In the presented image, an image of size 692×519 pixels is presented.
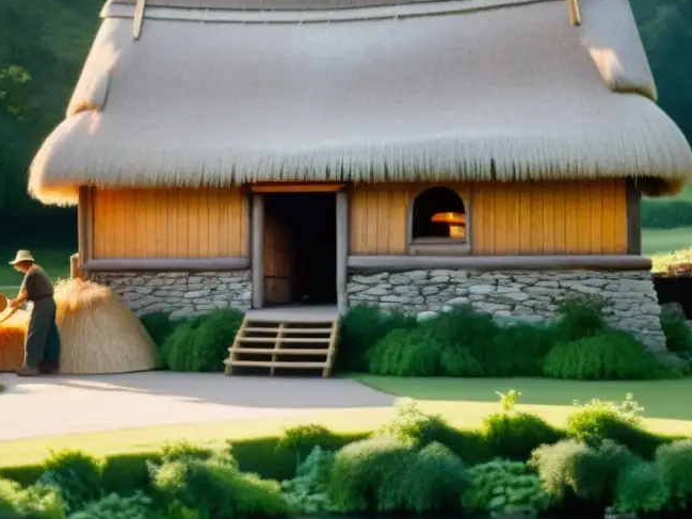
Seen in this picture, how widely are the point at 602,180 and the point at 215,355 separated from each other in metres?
5.58

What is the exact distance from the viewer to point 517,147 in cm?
2009

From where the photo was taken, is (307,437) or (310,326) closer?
(307,437)

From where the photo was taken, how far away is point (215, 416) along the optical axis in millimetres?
15316

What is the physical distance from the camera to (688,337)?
21018 millimetres

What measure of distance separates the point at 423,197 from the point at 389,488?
1233 cm

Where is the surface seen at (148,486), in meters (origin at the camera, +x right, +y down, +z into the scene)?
(-1.60, 1.84, 12.73)

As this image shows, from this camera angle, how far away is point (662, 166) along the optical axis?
19944mm

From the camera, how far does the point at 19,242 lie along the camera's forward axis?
140 feet

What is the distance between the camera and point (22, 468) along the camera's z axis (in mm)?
11986

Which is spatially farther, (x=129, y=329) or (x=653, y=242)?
(x=653, y=242)

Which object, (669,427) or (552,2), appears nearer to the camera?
(669,427)

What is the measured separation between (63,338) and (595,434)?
846 cm

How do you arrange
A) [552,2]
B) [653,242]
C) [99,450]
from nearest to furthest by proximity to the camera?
[99,450] < [552,2] < [653,242]

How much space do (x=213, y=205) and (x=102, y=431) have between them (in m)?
7.88

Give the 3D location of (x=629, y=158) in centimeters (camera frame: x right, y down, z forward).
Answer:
(357, -128, 1995)

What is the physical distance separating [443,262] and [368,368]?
182cm

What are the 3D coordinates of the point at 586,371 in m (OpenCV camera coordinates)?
(2.93, 1.36, 19.36)

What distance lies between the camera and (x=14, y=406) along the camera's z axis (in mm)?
15839

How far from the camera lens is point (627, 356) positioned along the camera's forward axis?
19550 mm

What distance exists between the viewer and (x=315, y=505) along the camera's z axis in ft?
43.2

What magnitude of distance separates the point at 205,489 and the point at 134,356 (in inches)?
303

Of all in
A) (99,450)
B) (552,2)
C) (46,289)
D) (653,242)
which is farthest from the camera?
(653,242)
